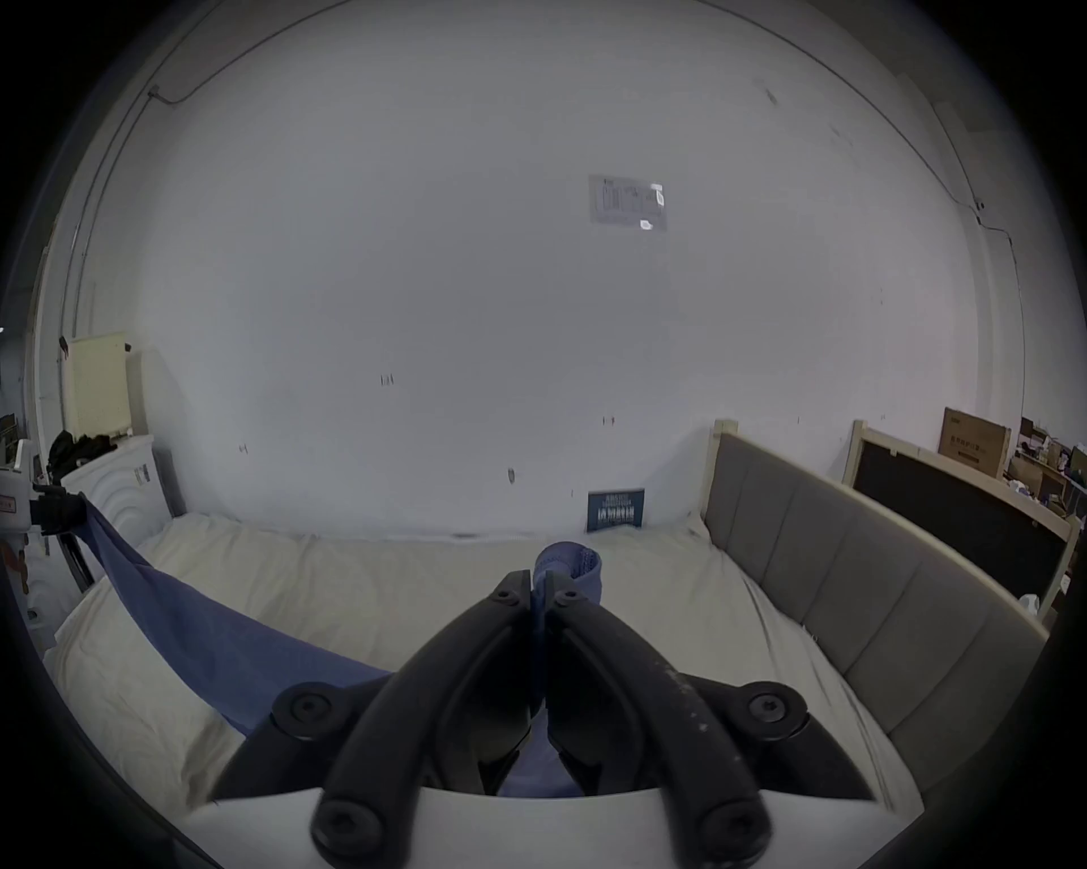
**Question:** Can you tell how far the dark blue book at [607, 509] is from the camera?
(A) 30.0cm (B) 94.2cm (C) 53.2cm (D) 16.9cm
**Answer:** B

